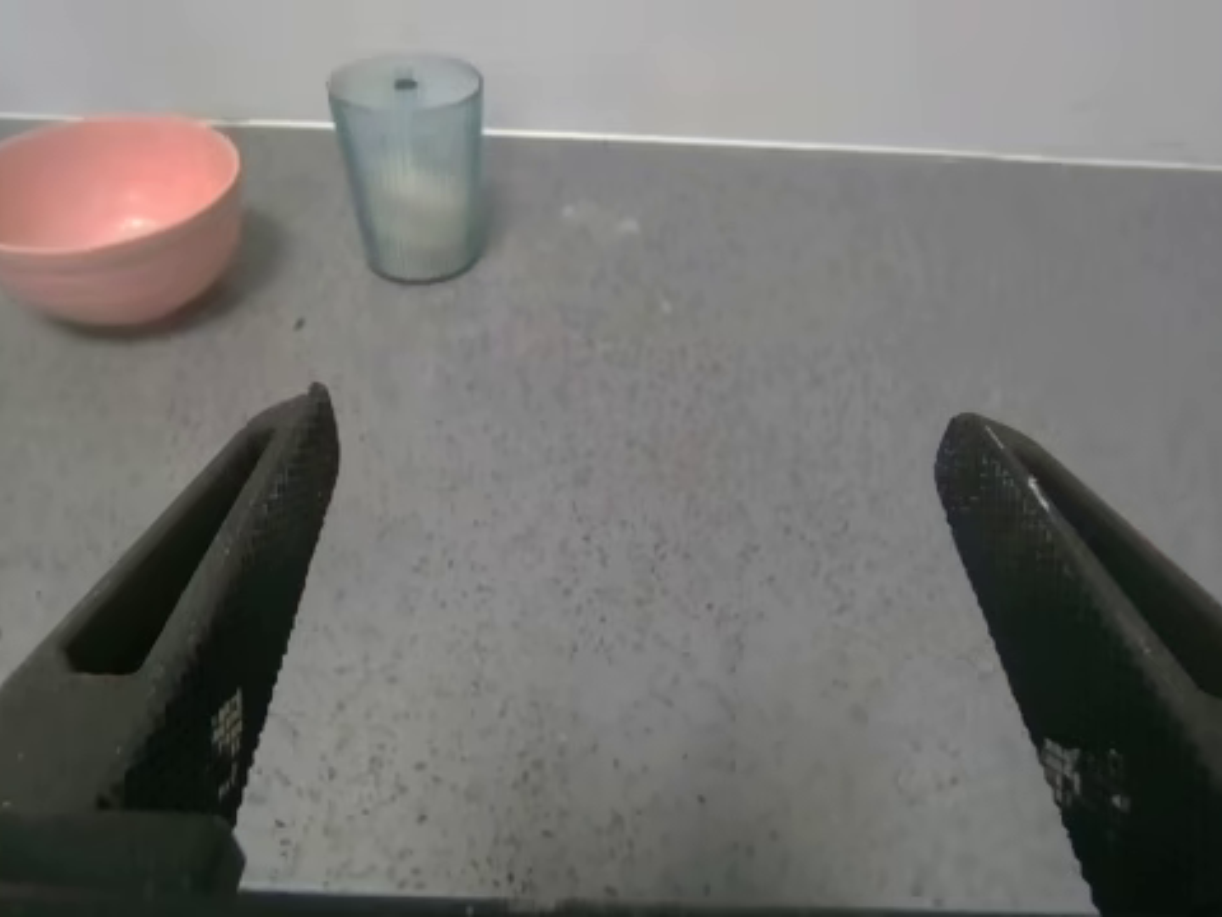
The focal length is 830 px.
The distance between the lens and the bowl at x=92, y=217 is 0.485 meters.
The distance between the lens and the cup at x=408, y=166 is 0.444 meters.
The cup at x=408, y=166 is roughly 0.075 meters across.
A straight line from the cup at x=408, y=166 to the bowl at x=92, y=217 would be 0.200 meters long.
